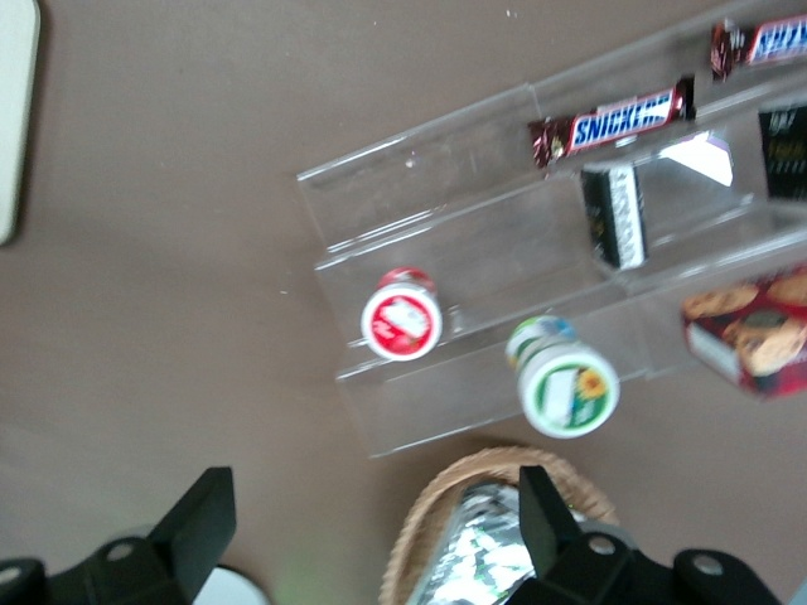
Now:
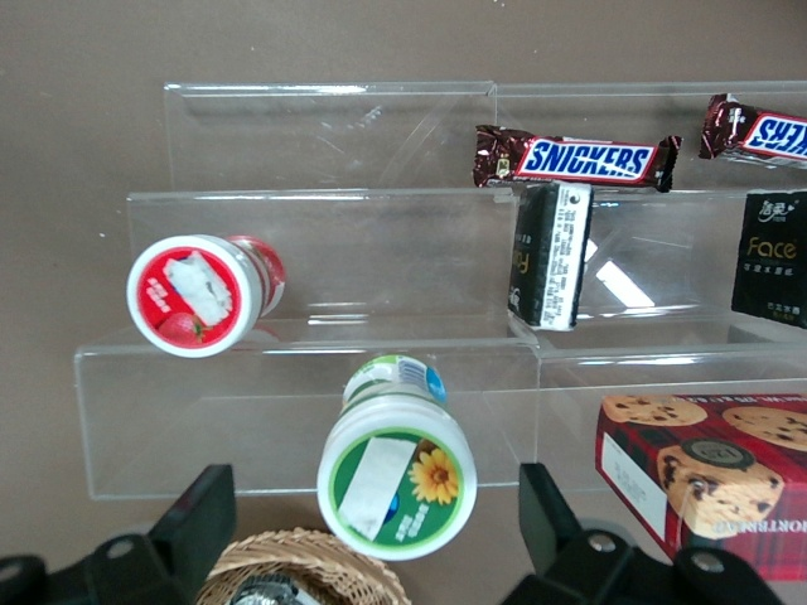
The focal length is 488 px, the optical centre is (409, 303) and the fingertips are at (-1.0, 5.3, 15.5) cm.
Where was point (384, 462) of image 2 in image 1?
[560, 385]
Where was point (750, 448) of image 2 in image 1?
[786, 309]
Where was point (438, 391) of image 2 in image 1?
[569, 331]
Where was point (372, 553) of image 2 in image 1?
[568, 433]
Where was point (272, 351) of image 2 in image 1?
[449, 339]
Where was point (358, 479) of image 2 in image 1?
[549, 398]
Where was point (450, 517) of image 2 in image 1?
[606, 402]
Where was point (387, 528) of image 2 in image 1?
[573, 418]
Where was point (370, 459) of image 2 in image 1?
[551, 386]
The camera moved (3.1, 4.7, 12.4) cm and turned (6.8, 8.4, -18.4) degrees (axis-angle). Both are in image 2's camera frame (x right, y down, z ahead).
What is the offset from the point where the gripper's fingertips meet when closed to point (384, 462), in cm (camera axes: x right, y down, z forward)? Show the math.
Match in image 1: (560, 385)
Lens distortion: small
Corrected for the turn = (560, 385) rotated by (-6.8, -8.4, 18.4) degrees = (447, 475)
Disparity in x = 447 − 384 = 63 px
Pixels from centre = 447 − 409 = 38 px
Depth = (focal length × move right − pixels from centre × move ahead) ÷ disparity = (488 × 3.1 − 38 × 12.4) ÷ 63 = (1512.8 − 471.2) ÷ 63 = 1041.6 ÷ 63 = 16.5 cm
Right of the camera = (x − centre x) × depth ÷ focal length = (384 − 409) × 16.5 ÷ 488 = -0.8 cm
Down from the camera = (y − centre y) × depth ÷ focal length = (462 − 303) × 16.5 ÷ 488 = 5.4 cm
From the fingertips = (right, down, depth) − fingertips = (-0.8, 5.4, 16.5) − (-1.0, 5.3, 15.5) = (0.2, 0.1, 1.0) cm
Between the fingers? maybe
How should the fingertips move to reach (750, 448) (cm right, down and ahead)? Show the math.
Match in image 1: (786, 309)
Lens distortion: small
Corrected for the turn = (786, 309) rotated by (-6.8, -8.4, 18.4) degrees = (662, 463)
Disparity in x = 662 − 750 = -88 px
Pixels from centre = 662 − 409 = 253 px
Depth = (focal length × move right − pixels from centre × move ahead) ÷ disparity = (488 × 3.1 − 253 × 12.4) ÷ (-88) = (1512.8 − 3137.2) ÷ (-88) = -1624.4 ÷ (-88) = 18.5 cm
Right of the camera ≈ 13.1 cm
Down from the camera ≈ 5.6 cm
From the fingertips = (right, down, depth) − fingertips = (13.1, 5.6, 18.5) − (-1.0, 5.3, 15.5) = (14.1, 0.3, 3.0) cm
Between the fingers? no
